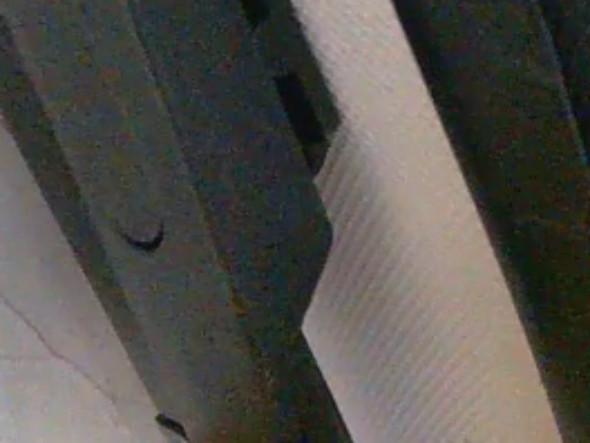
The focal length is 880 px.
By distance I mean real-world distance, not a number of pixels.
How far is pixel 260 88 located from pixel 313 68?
12 mm

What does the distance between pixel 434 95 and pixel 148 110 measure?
0.027 meters

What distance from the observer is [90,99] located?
0.228ft

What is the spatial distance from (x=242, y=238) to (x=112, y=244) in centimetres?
1.2

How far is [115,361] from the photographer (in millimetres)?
148

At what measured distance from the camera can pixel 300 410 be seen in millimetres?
77

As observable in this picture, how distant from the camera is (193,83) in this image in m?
0.070

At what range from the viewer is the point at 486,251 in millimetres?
87

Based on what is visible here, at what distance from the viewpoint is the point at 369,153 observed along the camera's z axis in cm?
8.9

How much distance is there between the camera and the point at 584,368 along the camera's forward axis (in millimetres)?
87

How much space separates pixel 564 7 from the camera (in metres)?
0.070

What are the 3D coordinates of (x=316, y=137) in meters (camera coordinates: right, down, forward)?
(0.002, -0.009, 0.090)

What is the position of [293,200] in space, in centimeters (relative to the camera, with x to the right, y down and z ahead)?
(0.0, -0.2, 7.9)

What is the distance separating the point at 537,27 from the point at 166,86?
0.030 m

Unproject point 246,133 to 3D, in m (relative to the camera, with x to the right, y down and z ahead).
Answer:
(-0.004, -0.008, 0.075)

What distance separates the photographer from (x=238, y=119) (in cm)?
7.4
